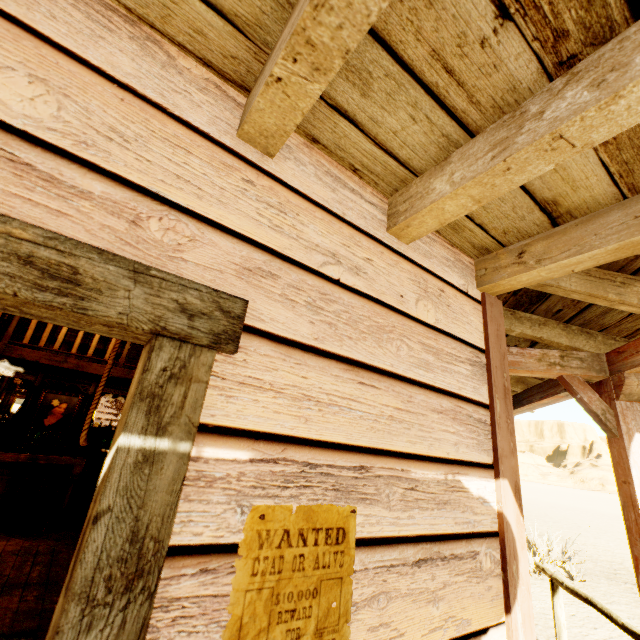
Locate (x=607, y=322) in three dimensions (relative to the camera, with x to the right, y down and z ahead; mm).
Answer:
(2065, 18, 2299)

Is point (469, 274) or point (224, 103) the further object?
point (469, 274)

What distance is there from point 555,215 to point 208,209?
144 centimetres

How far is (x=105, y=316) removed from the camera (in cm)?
67

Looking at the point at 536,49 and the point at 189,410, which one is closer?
the point at 189,410

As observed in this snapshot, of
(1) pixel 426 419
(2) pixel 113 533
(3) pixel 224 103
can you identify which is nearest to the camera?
(2) pixel 113 533

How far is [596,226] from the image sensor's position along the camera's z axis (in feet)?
4.37

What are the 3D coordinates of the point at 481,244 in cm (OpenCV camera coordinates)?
(83, -39, 164)

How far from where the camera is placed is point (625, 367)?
84.0 inches

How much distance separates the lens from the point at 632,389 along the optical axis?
2.15 metres

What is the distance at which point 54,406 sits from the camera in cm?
762

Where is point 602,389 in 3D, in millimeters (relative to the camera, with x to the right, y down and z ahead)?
(2069, 509, 2344)

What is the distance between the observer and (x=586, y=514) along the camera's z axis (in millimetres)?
24828

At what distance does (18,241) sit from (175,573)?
730 mm

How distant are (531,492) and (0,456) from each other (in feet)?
191

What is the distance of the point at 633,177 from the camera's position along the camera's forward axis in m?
1.18

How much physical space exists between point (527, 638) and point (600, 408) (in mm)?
1660

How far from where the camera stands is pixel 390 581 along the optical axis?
958 millimetres

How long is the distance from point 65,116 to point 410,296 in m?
1.21

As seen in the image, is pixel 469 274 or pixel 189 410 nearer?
pixel 189 410

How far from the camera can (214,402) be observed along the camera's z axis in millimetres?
785

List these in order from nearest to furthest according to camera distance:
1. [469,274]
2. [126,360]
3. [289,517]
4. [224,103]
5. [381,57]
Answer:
[289,517]
[381,57]
[224,103]
[469,274]
[126,360]

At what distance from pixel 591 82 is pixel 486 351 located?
1.10 m
